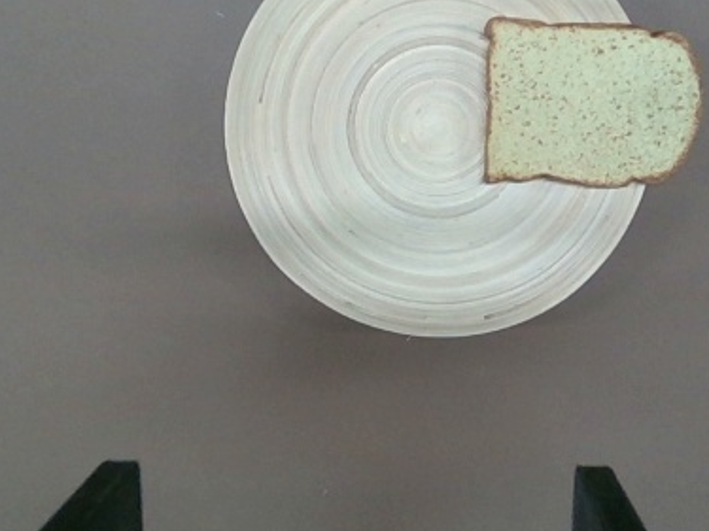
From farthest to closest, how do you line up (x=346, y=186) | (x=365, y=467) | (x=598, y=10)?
1. (x=365, y=467)
2. (x=346, y=186)
3. (x=598, y=10)

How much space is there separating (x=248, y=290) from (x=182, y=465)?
0.161 metres

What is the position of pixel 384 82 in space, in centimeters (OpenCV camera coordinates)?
(2.2, -13.2, 51.9)

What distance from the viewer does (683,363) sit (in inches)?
22.49

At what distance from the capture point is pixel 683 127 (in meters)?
0.457

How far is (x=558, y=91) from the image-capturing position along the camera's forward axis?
478 mm

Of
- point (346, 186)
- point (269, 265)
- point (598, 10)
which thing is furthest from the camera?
point (269, 265)

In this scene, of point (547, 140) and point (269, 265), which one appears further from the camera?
point (269, 265)

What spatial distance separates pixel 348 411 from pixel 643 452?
0.243 metres

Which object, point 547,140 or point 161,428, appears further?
point 161,428

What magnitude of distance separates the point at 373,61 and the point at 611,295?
0.842 ft

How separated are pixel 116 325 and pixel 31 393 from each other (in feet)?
0.304

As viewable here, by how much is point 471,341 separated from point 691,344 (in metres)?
0.173

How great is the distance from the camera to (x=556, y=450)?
23.59 inches

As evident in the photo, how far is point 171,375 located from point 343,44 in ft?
0.961

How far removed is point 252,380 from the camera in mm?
599

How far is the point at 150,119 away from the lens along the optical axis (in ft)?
1.792

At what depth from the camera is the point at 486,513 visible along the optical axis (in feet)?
2.027

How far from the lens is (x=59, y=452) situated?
0.625 meters

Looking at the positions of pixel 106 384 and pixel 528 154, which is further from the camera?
pixel 106 384

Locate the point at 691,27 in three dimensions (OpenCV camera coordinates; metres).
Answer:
(0.243, -0.172, 0.500)

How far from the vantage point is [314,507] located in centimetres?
62.6

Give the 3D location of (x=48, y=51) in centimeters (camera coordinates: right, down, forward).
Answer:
(-22.2, -15.6, 53.5)
